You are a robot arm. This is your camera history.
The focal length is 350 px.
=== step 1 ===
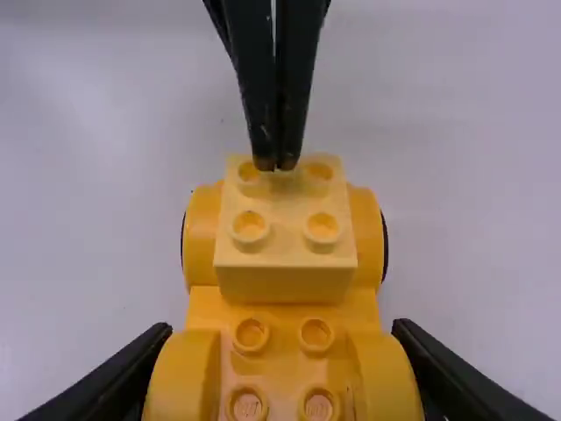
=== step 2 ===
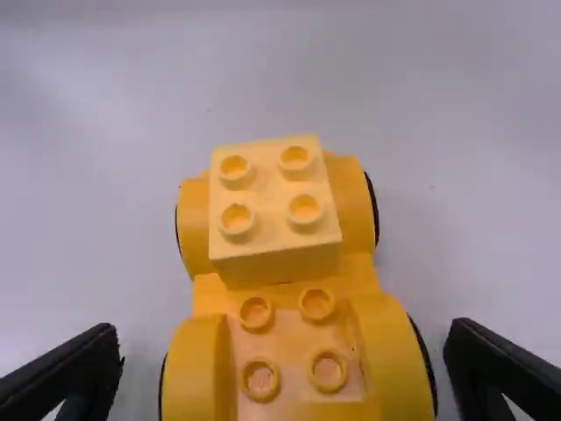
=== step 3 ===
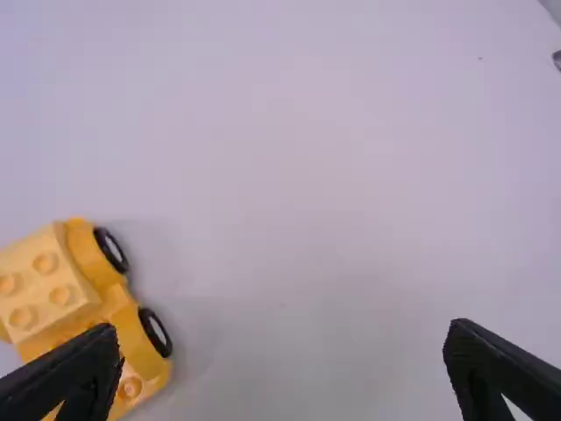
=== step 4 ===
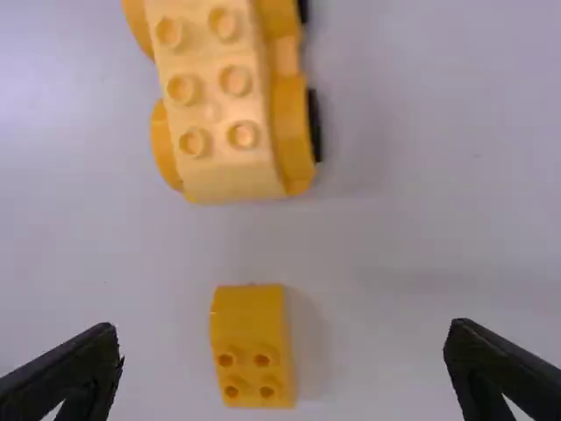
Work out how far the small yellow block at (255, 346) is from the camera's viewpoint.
Approx. 145 mm.
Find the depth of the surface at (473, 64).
Approx. 128 mm.
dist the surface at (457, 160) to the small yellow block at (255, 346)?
Approx. 113 mm.
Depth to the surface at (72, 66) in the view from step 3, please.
Approx. 220 mm.
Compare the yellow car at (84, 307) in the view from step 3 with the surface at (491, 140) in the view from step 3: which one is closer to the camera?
The yellow car at (84, 307) in the view from step 3.
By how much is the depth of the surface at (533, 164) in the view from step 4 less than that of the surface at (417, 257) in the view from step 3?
76 mm.
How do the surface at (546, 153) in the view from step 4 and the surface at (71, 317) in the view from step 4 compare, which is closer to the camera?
The surface at (546, 153) in the view from step 4.
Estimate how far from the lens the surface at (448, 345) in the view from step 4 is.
Approx. 94 mm.
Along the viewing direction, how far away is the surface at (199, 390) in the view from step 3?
Approx. 175 mm.
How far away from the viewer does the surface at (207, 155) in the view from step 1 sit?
Approx. 160 mm.
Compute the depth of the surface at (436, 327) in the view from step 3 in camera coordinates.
Approx. 197 mm.
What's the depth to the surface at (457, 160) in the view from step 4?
Approx. 137 mm.
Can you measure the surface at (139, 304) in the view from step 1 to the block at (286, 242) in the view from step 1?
Approx. 66 mm.
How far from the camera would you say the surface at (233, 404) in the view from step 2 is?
Approx. 77 mm.
